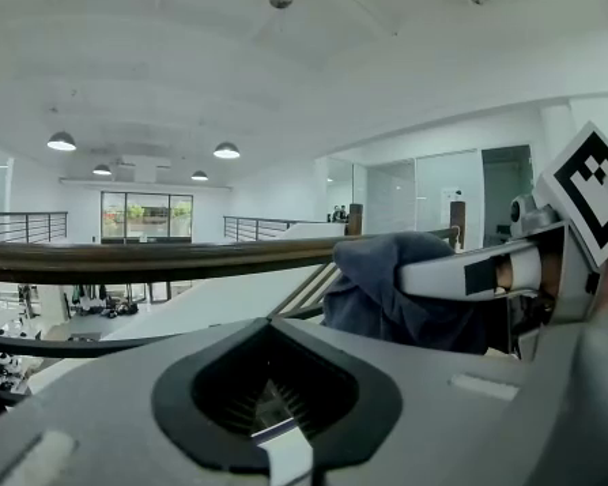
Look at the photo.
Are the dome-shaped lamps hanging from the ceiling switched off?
No, the hanging dome lamps are lit.
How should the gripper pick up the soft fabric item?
Pinch a raised fold of the fabric and lift it slowly so it doesn't snag on anything nearby.
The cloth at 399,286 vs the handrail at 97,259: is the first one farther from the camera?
nope
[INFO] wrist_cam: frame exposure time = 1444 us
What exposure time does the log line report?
The log line reports an exposure time of 1444 us.
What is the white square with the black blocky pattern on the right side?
It looks like a printed fiducial marker, the kind cameras use for tracking.
